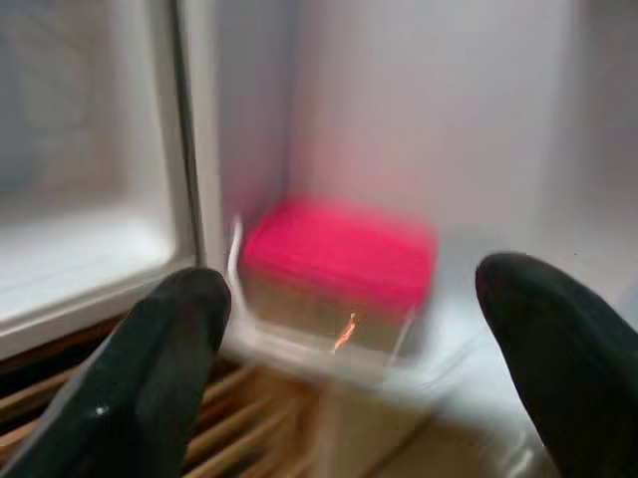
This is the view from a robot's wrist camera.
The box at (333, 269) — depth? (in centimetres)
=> 25.6 cm
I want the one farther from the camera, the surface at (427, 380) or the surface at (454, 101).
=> the surface at (427, 380)
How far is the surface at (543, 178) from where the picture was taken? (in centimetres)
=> 22.8 cm
